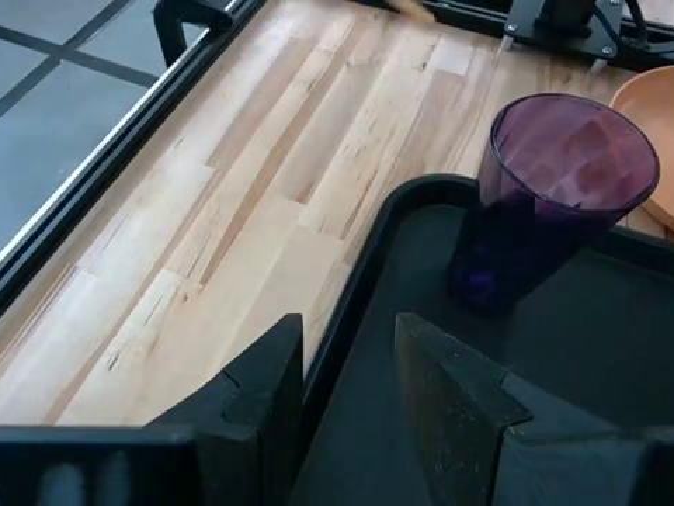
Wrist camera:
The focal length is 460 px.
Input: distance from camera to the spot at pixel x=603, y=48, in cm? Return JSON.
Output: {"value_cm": 53.0}
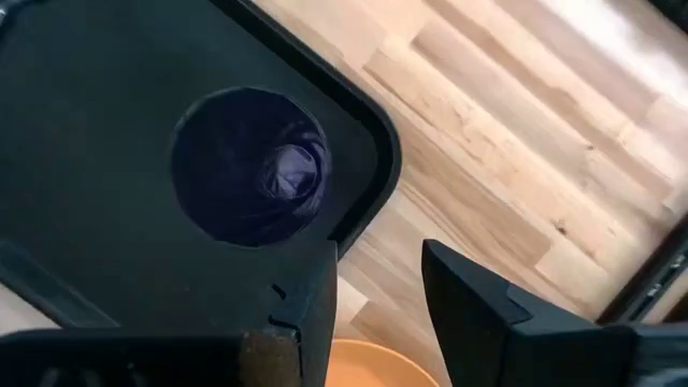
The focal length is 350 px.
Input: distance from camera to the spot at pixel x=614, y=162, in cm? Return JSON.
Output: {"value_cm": 35.5}
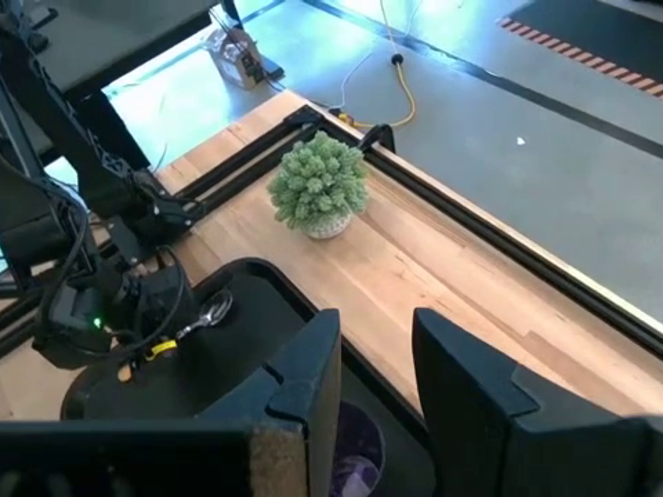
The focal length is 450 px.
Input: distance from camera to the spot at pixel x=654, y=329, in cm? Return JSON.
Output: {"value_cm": 52.2}
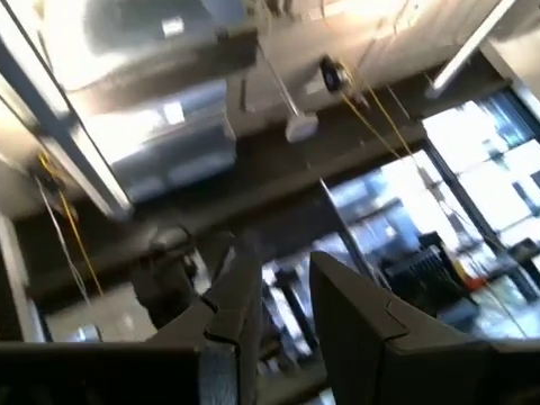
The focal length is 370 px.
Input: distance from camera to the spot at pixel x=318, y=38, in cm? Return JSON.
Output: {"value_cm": 290.6}
